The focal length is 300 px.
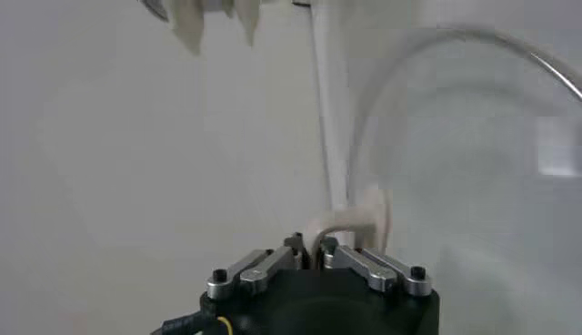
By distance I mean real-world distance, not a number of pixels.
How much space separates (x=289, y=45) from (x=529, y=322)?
1.890 ft

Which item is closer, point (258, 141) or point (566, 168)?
point (566, 168)

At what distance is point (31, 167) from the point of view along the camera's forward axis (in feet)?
1.808

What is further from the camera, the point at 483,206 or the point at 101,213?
the point at 101,213

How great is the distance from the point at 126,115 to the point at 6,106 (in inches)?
8.44

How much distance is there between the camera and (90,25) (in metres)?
0.559

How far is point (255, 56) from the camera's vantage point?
1.975ft

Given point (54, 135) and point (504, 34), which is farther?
point (54, 135)

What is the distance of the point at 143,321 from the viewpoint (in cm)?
58.3

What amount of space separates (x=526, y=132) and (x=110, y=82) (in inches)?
25.22

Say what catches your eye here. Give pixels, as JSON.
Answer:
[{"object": "glass lid", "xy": [473, 155]}]

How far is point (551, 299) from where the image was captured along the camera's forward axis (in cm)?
14.7

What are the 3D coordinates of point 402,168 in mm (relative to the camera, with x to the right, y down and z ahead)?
(105, -3, 284)

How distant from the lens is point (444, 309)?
242 millimetres

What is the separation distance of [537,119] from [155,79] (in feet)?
1.964

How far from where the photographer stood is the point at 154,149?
0.581 meters

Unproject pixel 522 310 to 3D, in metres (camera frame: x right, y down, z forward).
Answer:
(0.128, 0.076, 0.165)

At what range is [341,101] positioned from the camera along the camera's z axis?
455 mm
